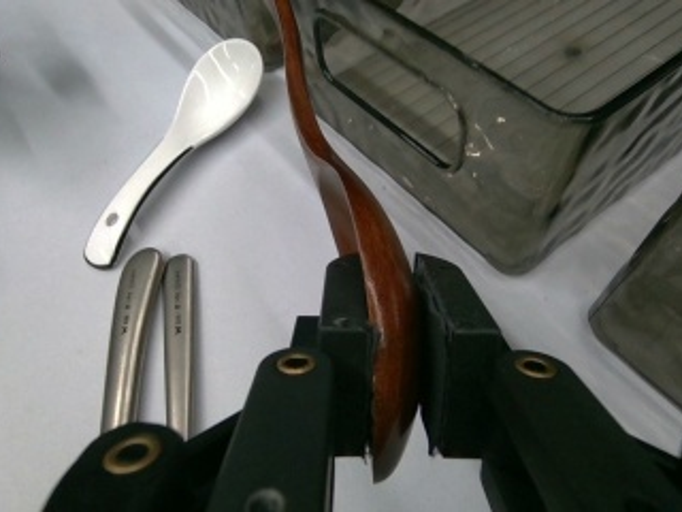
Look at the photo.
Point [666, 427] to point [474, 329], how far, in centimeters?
11.6

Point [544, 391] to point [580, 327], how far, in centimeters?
11.4

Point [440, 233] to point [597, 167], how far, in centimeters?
6.4

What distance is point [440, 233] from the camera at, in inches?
7.4

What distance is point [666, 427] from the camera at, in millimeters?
142

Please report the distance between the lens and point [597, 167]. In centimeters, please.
14.1

